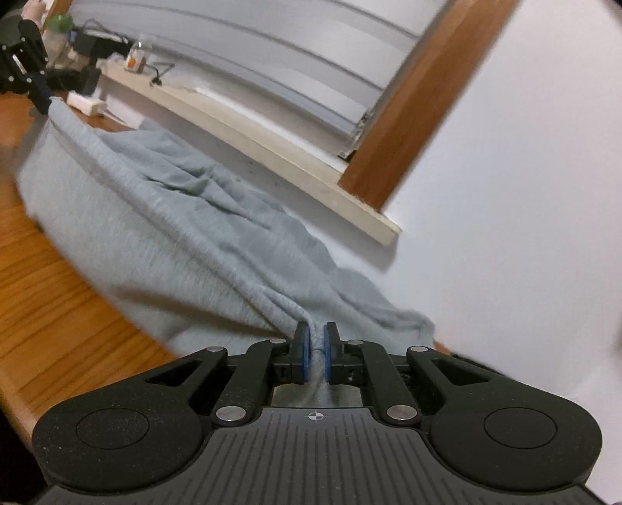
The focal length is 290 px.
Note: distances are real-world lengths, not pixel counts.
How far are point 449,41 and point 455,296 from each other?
0.377 metres

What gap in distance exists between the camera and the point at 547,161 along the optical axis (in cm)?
30.8

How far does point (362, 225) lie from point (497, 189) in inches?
7.94

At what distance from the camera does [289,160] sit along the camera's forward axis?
37.0cm

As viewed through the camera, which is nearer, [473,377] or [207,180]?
[473,377]

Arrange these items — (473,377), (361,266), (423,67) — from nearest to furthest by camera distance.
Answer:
(473,377) → (423,67) → (361,266)

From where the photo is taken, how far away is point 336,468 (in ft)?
0.134

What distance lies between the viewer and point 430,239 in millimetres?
390

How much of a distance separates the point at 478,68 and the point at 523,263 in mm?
294

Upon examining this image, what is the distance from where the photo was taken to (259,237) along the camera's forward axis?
0.340m

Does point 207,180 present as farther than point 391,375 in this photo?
Yes

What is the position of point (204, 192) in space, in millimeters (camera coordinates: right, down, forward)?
(-152, -94, 357)

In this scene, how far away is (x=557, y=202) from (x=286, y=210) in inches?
16.65

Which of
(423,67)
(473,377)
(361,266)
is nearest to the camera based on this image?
(473,377)

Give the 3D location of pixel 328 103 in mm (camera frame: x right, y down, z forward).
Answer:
(15, -252, 412)

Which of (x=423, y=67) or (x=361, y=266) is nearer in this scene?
(x=423, y=67)

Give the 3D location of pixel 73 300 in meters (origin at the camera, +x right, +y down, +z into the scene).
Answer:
(-0.185, 0.028, 0.160)

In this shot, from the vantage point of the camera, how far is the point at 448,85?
0.998 feet

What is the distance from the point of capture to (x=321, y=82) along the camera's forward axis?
15.80 inches

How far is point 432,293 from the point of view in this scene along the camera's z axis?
41.9 centimetres

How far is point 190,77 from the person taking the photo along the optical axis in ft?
1.511

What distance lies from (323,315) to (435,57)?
0.359m

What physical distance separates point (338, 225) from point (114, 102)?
1.850 ft
